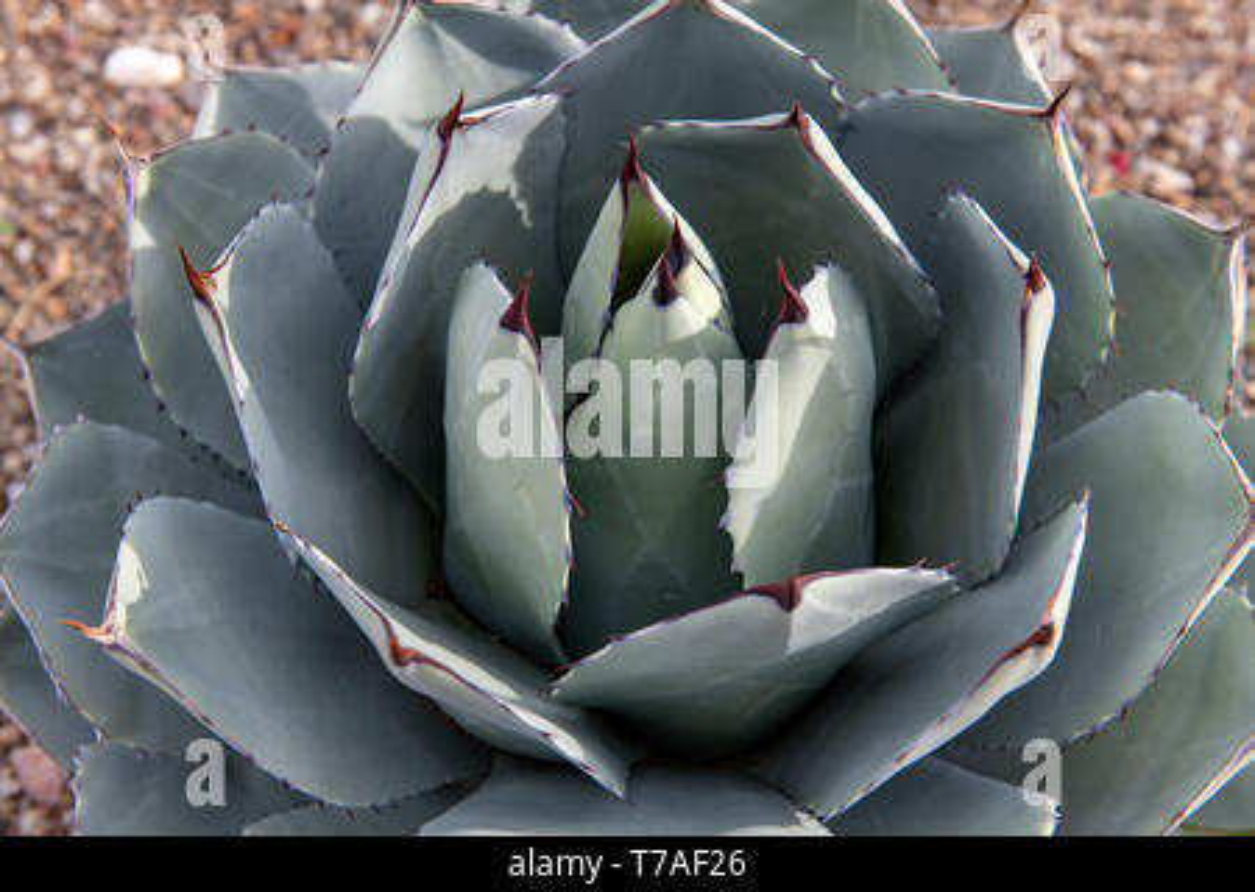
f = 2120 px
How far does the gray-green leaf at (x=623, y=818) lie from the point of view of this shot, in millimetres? Roughly 493 millimetres.
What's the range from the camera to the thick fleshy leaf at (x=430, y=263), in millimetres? That's 509 millimetres.
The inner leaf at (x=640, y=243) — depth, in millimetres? About 500 millimetres.
